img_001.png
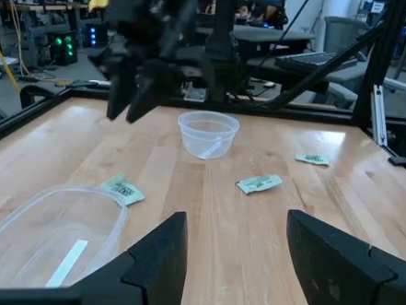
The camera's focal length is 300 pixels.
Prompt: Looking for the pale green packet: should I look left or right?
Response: Left

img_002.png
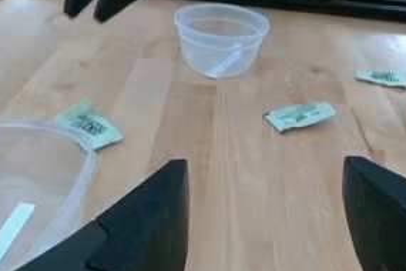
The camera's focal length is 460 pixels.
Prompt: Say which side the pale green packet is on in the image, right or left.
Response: Left

